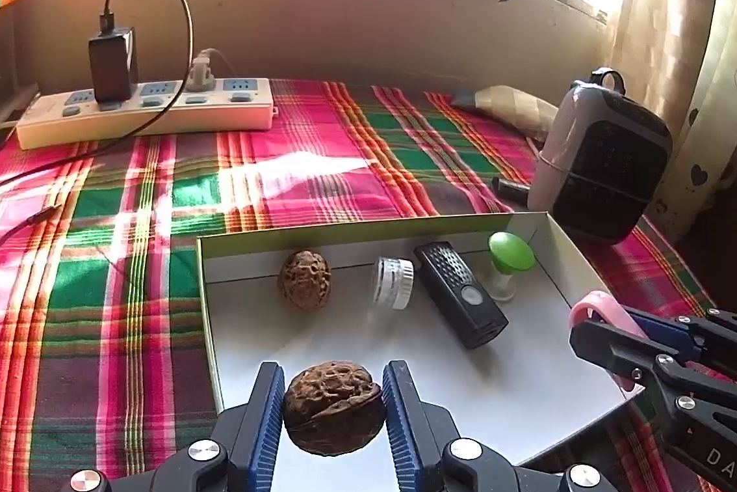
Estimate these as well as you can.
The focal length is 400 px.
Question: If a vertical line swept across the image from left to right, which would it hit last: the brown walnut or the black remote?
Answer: The black remote.

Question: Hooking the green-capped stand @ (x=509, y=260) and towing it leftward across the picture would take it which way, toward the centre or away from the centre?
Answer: Toward the centre.

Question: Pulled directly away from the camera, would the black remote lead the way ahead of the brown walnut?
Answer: Yes.

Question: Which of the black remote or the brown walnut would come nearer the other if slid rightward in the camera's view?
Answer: The brown walnut.

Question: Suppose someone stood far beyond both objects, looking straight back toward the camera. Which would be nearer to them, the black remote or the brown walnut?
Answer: The black remote.

